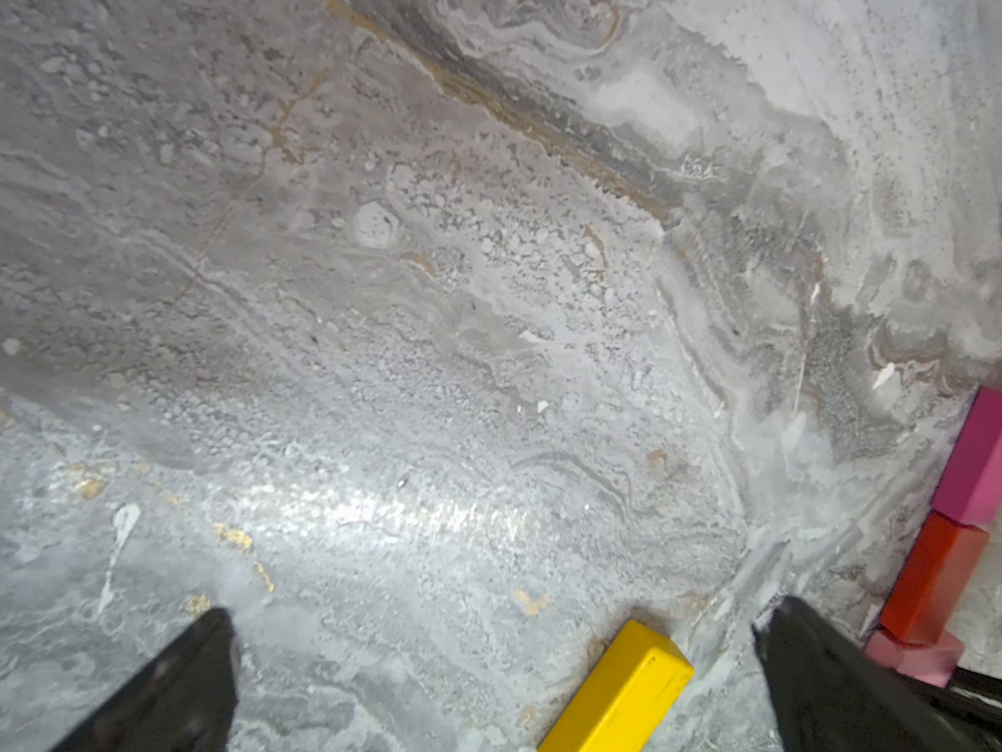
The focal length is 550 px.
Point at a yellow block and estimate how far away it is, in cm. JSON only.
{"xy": [623, 701], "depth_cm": 19.3}
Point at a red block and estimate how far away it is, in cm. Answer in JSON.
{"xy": [943, 559], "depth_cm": 26.1}
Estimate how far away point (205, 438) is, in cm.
12.9
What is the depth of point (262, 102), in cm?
11.6
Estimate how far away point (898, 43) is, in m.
0.18
